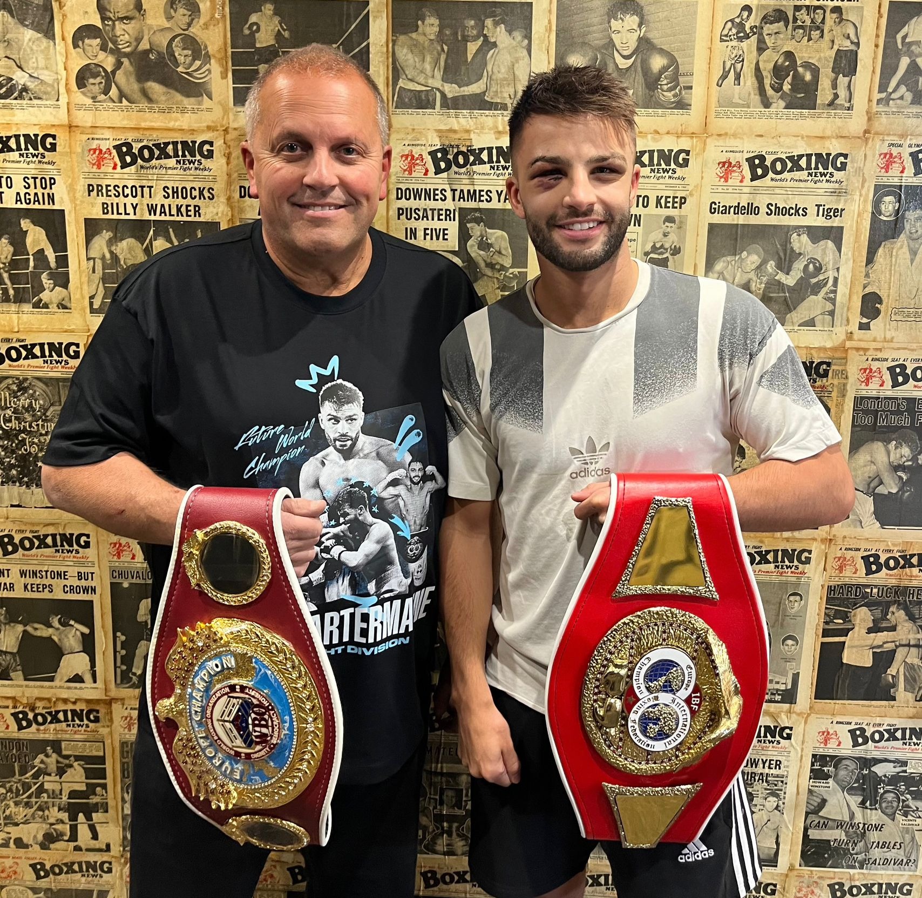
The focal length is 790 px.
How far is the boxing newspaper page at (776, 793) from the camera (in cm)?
173.4
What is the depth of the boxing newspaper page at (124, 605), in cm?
169.3
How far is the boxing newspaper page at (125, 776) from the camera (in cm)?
176.0
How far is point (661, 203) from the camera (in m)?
1.517
